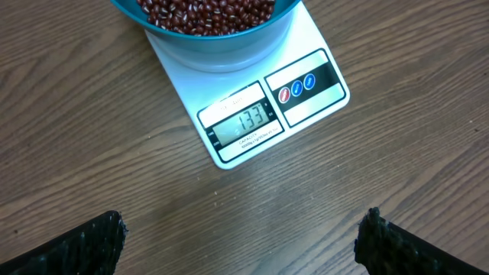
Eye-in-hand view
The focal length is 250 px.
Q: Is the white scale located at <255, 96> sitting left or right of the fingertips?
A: right
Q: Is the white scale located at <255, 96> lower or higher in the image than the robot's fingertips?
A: higher
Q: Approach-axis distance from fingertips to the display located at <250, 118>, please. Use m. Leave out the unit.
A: 0.151
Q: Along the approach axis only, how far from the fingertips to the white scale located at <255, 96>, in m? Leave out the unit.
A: 0.160
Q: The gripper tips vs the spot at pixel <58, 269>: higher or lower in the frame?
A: higher
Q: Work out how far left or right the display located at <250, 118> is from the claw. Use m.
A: 0.005 to the right
